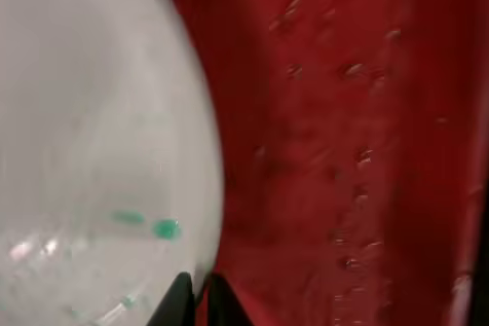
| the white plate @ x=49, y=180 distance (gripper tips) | 61 mm |
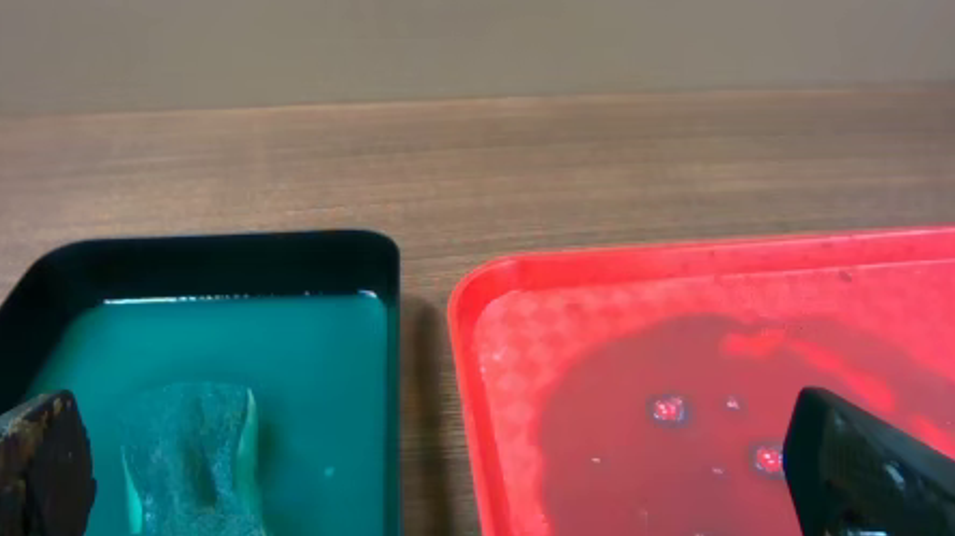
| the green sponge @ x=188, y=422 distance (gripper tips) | 216 mm |
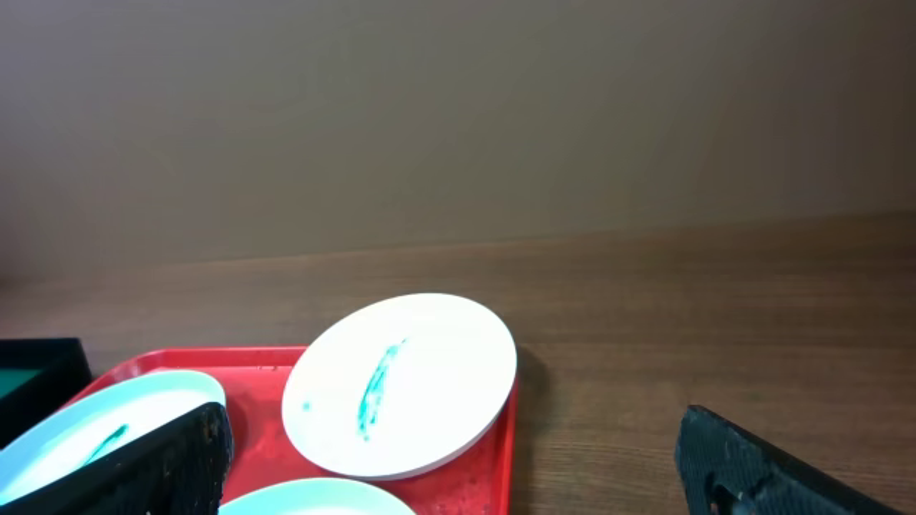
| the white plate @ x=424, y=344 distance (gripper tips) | 314 mm |
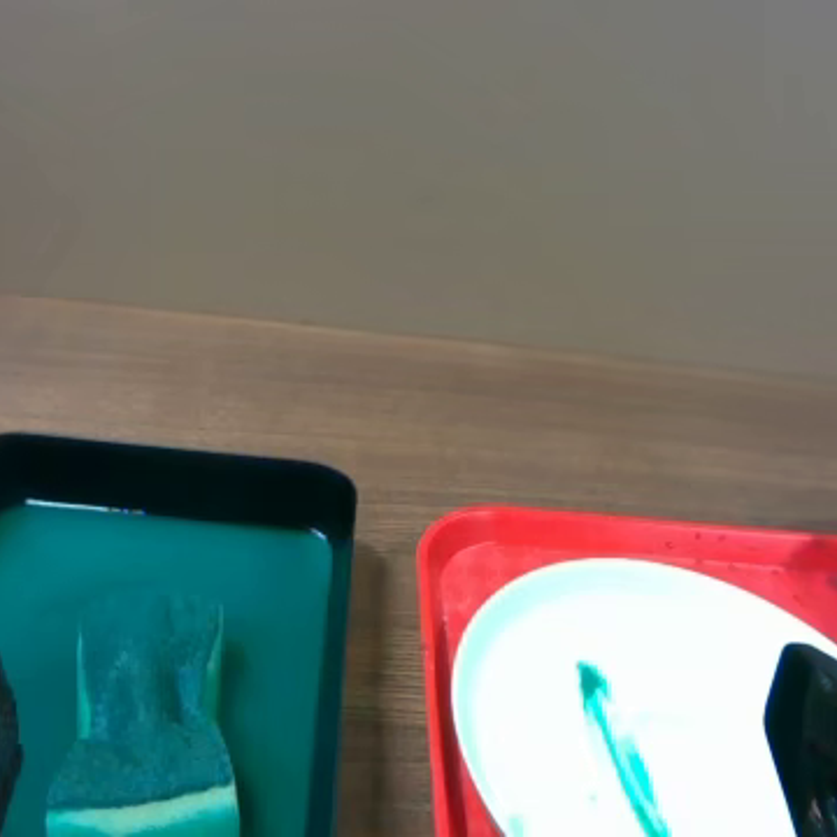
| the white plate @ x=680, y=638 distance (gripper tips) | 285 mm |
